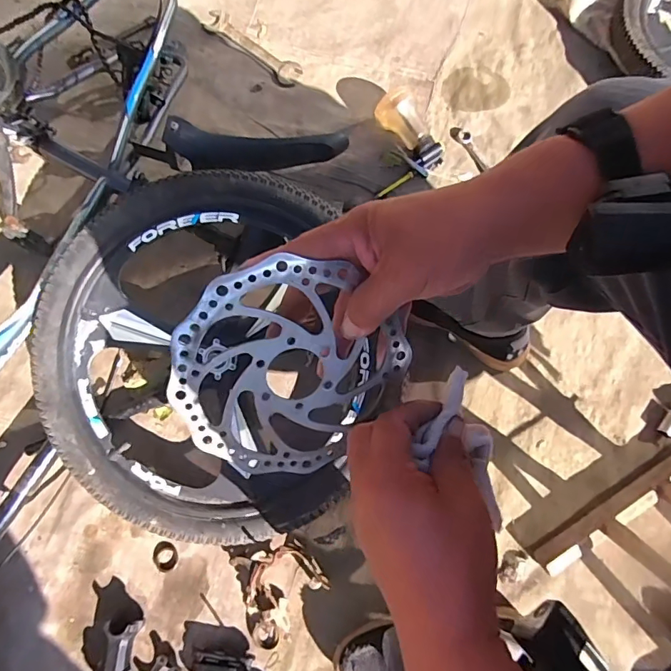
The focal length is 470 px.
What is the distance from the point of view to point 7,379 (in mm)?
807

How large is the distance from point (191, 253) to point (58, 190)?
1.052ft

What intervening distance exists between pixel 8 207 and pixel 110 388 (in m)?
0.359

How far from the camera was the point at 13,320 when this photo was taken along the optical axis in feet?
2.138

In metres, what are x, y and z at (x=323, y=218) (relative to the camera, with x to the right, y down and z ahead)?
(-0.017, -0.169, 0.676)

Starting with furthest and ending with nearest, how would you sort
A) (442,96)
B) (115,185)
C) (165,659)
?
(442,96) → (115,185) → (165,659)

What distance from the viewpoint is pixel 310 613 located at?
0.690 meters

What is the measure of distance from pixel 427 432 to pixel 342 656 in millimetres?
497

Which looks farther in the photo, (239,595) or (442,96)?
(442,96)

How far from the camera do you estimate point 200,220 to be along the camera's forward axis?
688mm

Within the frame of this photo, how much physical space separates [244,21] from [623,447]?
1.121 meters

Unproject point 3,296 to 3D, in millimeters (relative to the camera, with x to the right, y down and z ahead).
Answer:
(-609, -71, 860)

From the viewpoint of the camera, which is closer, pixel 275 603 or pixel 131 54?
pixel 275 603

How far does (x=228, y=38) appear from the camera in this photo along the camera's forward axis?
1019 millimetres

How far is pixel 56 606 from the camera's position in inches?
27.35

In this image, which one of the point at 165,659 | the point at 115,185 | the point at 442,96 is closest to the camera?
the point at 165,659

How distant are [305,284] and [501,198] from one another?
0.122 metres

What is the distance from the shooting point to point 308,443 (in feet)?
1.075

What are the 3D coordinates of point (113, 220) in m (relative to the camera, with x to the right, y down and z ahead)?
(-0.312, -0.161, 0.658)

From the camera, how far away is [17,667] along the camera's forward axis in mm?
669

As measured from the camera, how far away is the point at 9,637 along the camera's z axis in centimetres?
67.4

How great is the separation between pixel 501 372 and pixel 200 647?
1.989ft

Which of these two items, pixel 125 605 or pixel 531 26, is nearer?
pixel 125 605
